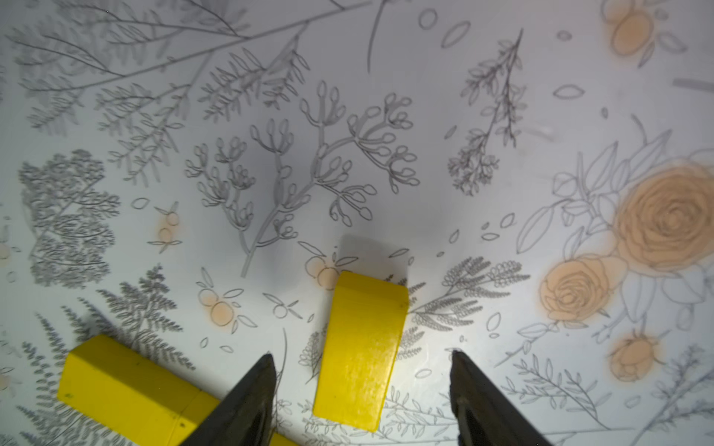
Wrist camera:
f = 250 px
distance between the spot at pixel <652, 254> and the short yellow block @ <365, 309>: 0.117 m
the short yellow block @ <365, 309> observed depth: 0.101 m
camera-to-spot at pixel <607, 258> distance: 0.102 m
